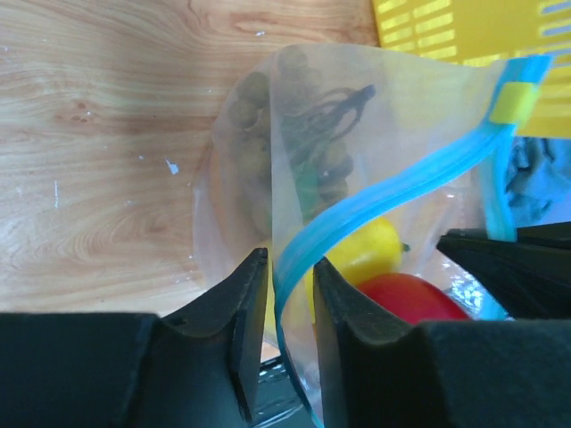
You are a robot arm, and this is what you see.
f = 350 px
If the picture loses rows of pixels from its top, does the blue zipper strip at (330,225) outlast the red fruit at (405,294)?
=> no
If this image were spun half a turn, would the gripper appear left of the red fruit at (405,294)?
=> no
